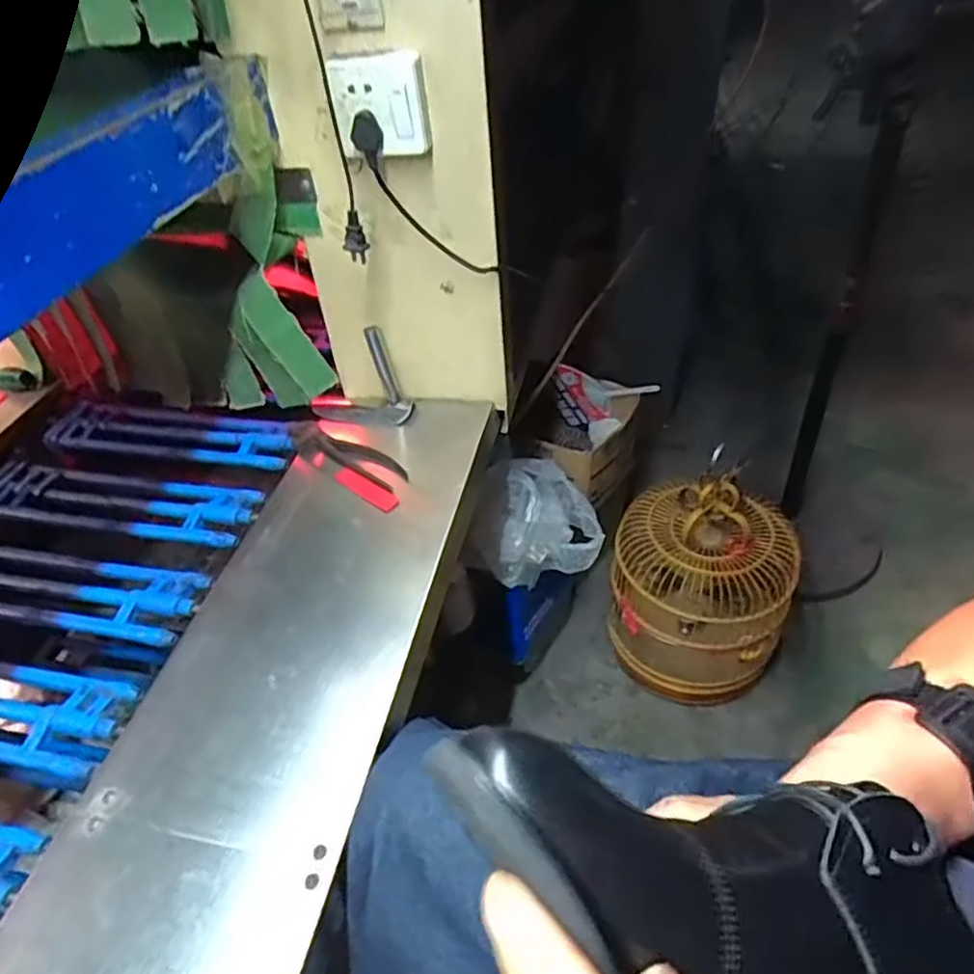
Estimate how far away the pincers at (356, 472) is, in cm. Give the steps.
Opposite edges: (291, 427), (399, 502)
Physical size ≈ 16.5 cm
Size in pixels = √((399 − 291)² + (502 − 427)²) = 131 px
Focal length ≈ 670 px
Distance from the camera = focal length × physical size ÷ size in pixels = 670 × 16.5 ÷ 131 = 84.4 cm
